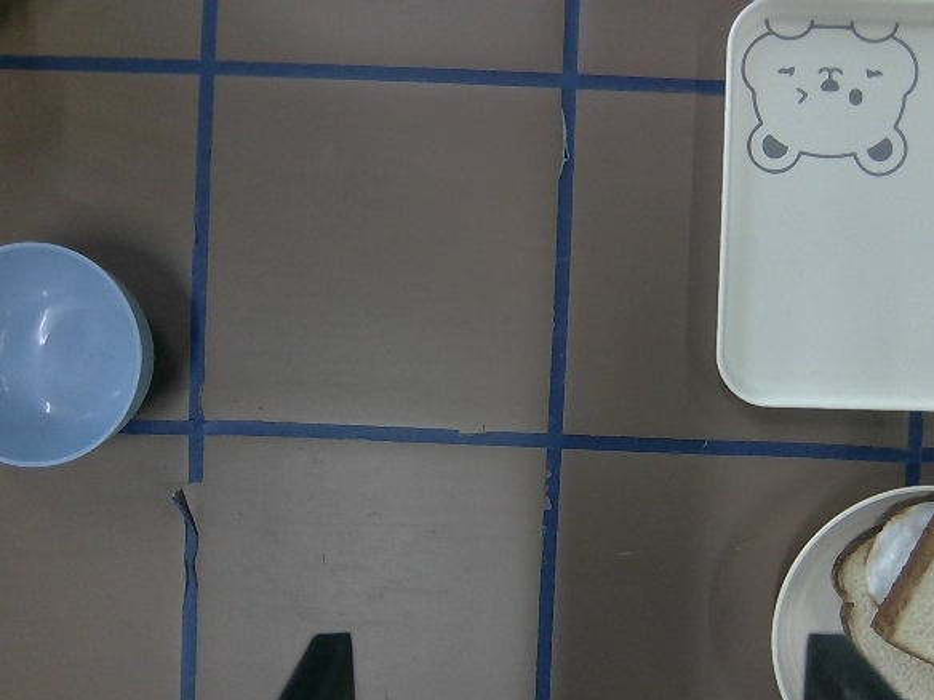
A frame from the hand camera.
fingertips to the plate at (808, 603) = 15.4 inches
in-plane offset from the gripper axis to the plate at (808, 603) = 7.2 inches right, 4.8 inches down
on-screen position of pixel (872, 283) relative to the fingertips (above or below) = above
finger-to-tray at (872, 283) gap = 16.5 inches
